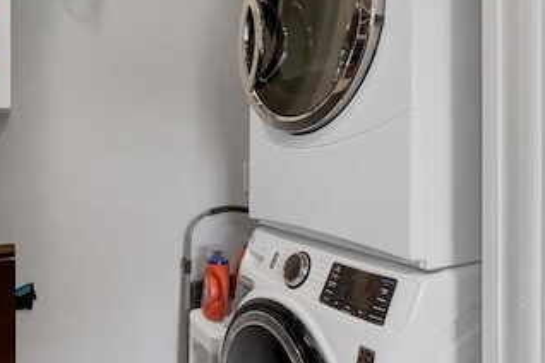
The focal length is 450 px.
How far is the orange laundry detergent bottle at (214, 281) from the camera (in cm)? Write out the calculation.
Edges: (220, 250), (214, 321)
Actual size ≈ 25.2 cm
Size in the image = sqrt((220 - 214)^2 + (321 - 250)^2) = 71 px
Distance = focal length * actual size / size in the image = 450 * 25.2 / 71 = 159.7 cm
